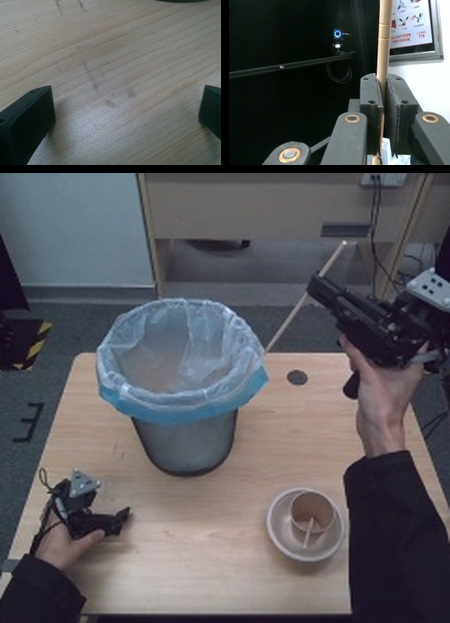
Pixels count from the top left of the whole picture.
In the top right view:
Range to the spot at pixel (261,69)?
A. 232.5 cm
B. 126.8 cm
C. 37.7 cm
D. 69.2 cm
B

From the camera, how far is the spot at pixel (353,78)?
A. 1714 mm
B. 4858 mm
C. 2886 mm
A

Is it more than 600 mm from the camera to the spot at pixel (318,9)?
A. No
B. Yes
B

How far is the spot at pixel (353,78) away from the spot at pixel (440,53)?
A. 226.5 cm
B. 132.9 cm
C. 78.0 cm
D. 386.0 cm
C

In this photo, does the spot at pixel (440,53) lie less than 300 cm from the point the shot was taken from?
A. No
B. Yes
B

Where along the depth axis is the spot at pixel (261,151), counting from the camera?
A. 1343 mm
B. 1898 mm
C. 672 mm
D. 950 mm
A

